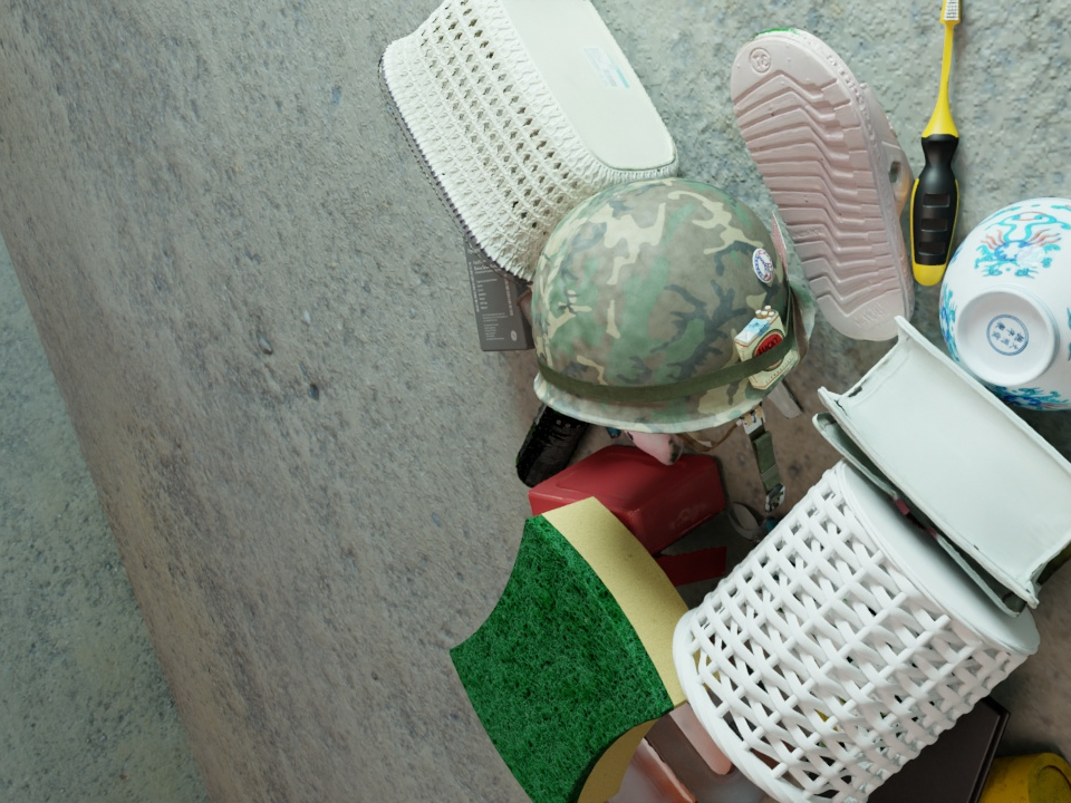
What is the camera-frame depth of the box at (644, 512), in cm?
96.8
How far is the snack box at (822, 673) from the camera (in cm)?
88.9
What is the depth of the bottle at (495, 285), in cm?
101.1
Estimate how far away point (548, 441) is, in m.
1.038
